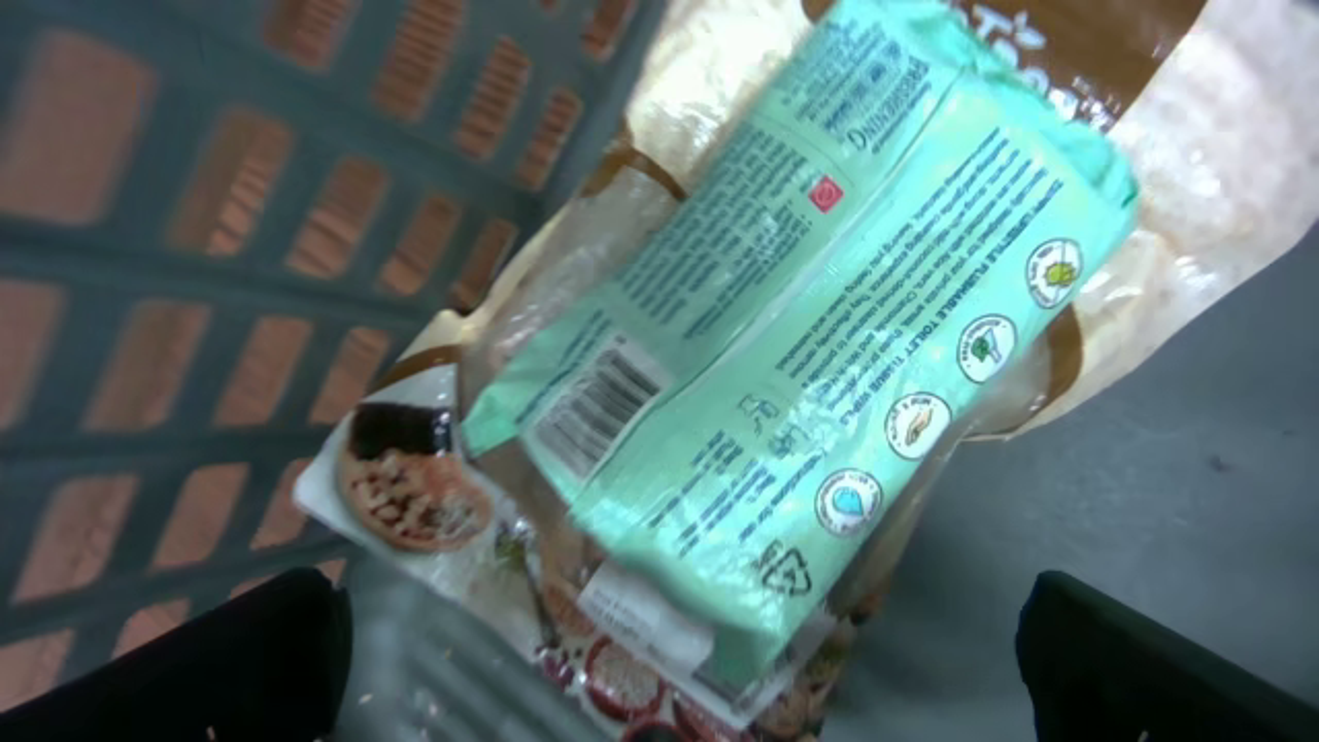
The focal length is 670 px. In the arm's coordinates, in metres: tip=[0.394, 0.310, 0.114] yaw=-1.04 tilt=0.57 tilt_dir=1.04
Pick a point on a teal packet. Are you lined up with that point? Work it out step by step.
Teal packet: at (730, 402)
Spot straight below the gripper: (708, 556)
Error right in the image: about 0.004 m
Error up in the image: about 0.029 m
Image right, in the arm's axes = (cos(yaw), sin(yaw)) = (cos(-1.04), sin(-1.04)) = (0.506, -0.862)
Image up, in the arm's axes = (-sin(yaw), cos(yaw)) = (0.862, 0.506)
Move = error right * image right + error up * image up = 0.004 * (0.506, -0.862) + 0.029 * (0.862, 0.506) = (0.027, 0.011) m
Goal = tip + move = (0.394, 0.310) + (0.027, 0.011) = (0.421, 0.321) m
Length of the move = sqrt(0.027^2 + 0.011^2) = 0.029 m
Lined up (within 0.02 m)? 0.029 >= 0.02, so no
